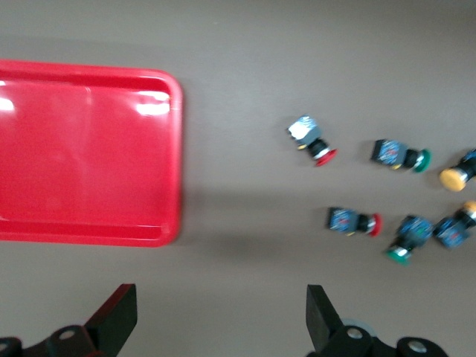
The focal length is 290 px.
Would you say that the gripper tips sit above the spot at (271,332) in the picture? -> Yes.
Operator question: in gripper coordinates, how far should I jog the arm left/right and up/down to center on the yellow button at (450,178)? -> You'd move 34.0 cm to the right and 4.3 cm up.
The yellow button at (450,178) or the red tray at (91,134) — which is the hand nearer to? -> That's the red tray.
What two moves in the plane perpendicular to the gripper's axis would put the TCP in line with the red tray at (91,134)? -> The sideways and vertical offset from the gripper's axis to the red tray at (91,134) is 22.0 cm to the left and 11.1 cm up.
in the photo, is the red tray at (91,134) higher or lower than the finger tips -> In the photo, the red tray at (91,134) appears higher than the finger tips.
